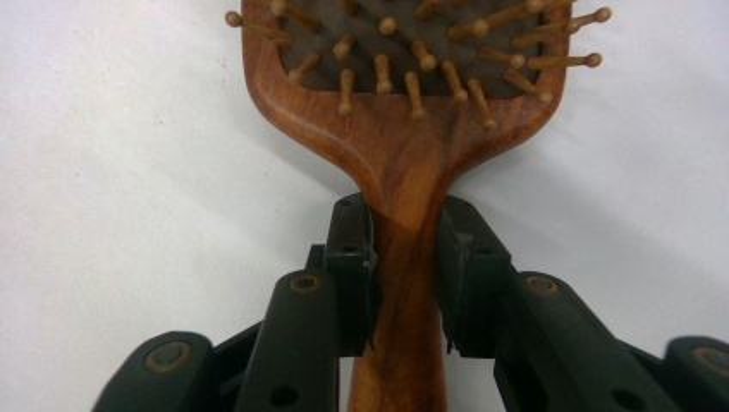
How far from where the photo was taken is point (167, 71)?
4.10 inches

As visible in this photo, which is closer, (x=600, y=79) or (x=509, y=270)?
(x=509, y=270)

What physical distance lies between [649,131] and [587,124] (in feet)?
0.064

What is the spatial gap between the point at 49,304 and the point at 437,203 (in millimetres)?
111

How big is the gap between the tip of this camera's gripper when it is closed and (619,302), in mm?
73

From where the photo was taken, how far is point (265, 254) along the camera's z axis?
4.21 inches

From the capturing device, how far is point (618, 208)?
0.367 ft

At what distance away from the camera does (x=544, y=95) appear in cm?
7.7

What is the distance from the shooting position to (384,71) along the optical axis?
0.073 m

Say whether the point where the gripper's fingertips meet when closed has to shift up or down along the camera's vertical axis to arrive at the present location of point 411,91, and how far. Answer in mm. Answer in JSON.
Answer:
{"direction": "up", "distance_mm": 29}

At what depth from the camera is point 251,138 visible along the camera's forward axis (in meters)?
0.106

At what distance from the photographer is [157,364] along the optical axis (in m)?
0.054

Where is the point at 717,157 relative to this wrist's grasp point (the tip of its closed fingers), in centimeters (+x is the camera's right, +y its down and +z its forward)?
(9.9, -2.1, 0.0)

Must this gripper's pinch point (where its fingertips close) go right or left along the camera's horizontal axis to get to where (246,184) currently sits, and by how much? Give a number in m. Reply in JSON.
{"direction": "left", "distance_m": 0.042}

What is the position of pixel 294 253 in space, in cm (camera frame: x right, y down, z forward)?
(-2.0, 1.4, 10.7)

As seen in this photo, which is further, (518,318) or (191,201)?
(191,201)

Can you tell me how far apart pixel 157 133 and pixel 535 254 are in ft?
0.377

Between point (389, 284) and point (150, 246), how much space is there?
2.79 inches

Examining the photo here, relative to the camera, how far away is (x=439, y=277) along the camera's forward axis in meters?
0.080

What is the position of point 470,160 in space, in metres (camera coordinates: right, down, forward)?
(0.023, -0.010, 0.080)

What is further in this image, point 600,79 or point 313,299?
point 600,79

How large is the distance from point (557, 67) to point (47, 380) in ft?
0.506

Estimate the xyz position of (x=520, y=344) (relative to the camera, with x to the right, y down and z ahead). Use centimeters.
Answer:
(2.6, 2.3, 6.2)

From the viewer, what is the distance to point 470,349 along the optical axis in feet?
0.242

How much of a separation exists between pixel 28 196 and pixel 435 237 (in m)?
0.112
